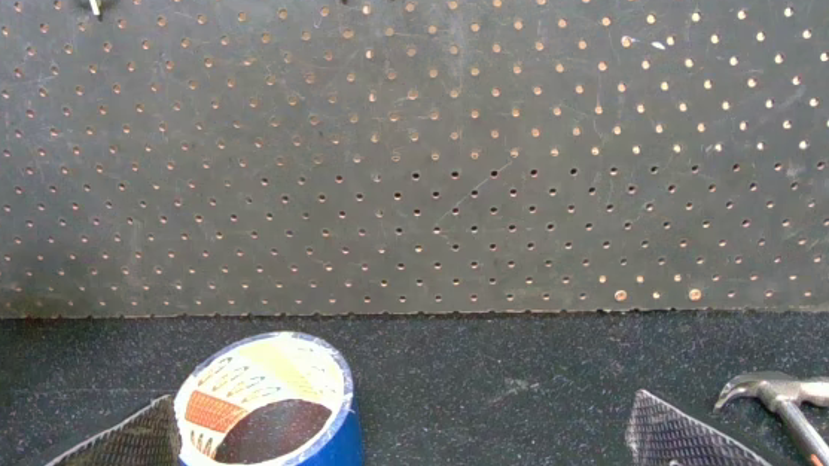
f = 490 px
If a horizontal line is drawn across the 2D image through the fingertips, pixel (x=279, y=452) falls below it.
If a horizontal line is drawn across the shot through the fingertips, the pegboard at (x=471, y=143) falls above it.
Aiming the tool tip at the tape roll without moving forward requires 9 cm left and 15 cm down.
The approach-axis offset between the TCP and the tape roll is 14 cm.
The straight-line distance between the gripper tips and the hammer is 27 cm.
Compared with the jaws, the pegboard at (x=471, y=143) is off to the right.
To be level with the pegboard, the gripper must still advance 24 cm.
